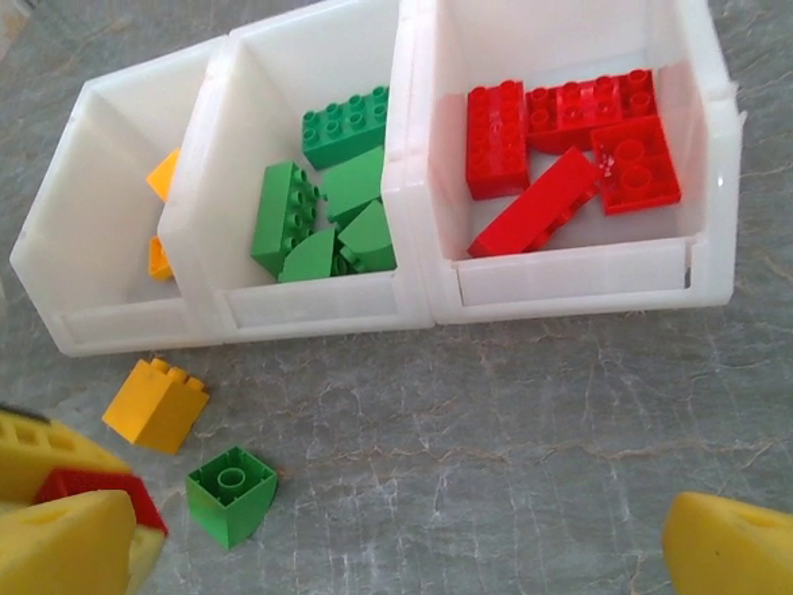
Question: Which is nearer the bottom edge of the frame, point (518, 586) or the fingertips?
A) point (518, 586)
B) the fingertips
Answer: A

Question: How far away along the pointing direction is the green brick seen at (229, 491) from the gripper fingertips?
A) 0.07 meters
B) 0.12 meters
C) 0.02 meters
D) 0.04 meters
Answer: B

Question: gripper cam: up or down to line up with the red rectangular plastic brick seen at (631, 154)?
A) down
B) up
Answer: B

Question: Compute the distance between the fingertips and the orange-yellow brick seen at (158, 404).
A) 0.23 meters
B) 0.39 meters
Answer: A

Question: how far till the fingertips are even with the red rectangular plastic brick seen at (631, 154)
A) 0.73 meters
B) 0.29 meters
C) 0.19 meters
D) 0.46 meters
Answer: C

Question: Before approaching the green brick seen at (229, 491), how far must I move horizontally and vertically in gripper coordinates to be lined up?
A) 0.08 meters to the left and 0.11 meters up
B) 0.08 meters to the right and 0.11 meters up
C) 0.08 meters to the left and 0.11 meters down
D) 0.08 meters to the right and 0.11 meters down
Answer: C

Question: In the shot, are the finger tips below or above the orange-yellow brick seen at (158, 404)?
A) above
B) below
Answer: B

